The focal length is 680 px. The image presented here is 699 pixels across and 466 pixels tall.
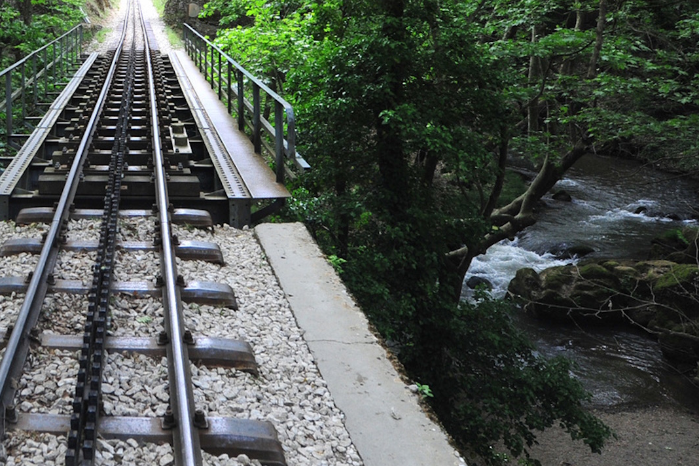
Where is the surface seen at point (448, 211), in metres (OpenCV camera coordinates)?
(1.50, -0.32, 10.26)

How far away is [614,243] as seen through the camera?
18.0 metres

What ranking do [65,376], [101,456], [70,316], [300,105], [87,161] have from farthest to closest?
[300,105] > [87,161] > [70,316] > [65,376] > [101,456]

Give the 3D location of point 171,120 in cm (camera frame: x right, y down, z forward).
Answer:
(-279, -177, 1060)

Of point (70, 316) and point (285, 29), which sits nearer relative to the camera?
point (70, 316)

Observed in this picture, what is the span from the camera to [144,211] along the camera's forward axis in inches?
270

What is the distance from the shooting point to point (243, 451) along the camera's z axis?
3.40 meters

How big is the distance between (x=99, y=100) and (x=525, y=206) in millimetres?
7906

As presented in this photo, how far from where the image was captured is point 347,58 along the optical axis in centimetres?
942

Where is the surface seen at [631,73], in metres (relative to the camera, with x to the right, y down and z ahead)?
(5.23, -2.95, 12.50)

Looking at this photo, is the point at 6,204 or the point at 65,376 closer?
the point at 65,376

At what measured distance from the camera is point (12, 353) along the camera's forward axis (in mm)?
3878

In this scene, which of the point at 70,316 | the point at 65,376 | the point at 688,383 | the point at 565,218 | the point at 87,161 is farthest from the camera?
the point at 565,218

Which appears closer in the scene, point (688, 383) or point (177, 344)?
point (177, 344)

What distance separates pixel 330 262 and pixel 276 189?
5.51 feet

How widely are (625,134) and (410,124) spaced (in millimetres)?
3172

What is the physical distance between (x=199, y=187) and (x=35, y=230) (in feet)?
5.82

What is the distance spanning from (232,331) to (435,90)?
20.5 feet

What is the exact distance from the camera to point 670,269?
14414 mm

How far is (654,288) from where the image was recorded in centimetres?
1400

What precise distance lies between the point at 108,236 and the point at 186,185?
5.43 ft

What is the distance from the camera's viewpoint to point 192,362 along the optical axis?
4.20 m

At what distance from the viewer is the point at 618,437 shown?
34.9 feet
